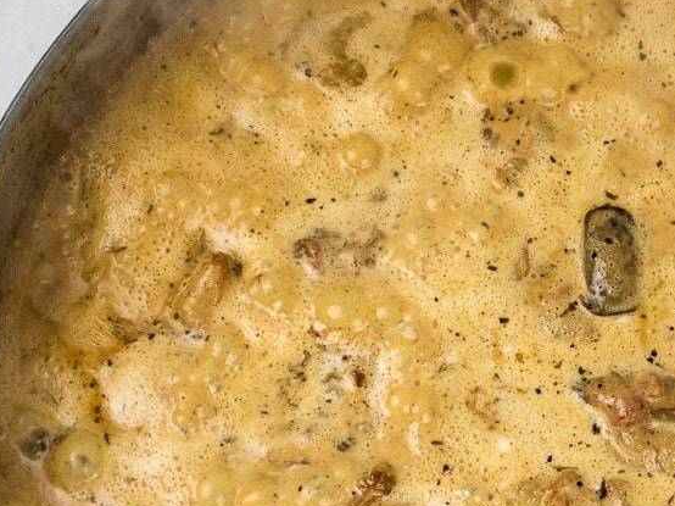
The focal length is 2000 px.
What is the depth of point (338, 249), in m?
0.51
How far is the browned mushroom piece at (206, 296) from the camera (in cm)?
50.6
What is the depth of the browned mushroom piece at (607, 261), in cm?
50.6
